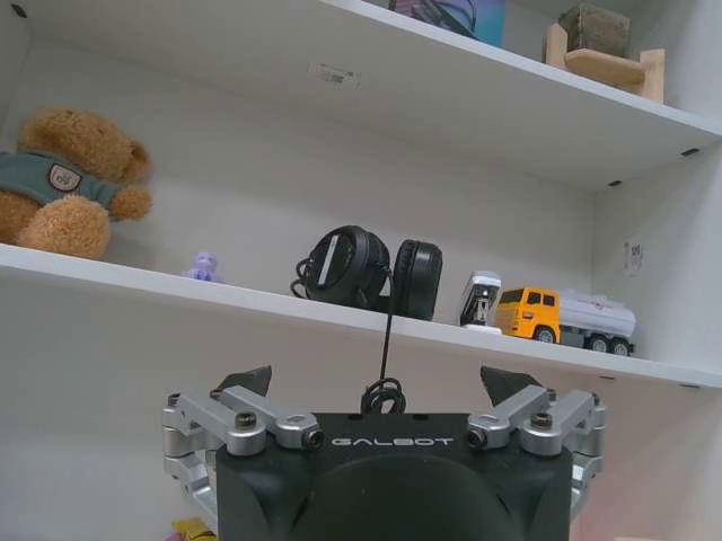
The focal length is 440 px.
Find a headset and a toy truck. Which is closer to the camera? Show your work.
Headset: pixel (346, 269), depth ≈ 46.4 cm
Toy truck: pixel (570, 318), depth ≈ 61.9 cm
Comparison: 46.4 < 61.9
Closer to the camera: headset
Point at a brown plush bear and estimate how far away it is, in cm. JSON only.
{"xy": [69, 175], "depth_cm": 50.9}
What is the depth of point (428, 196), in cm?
74.1
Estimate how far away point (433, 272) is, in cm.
48.7
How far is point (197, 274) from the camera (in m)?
0.481
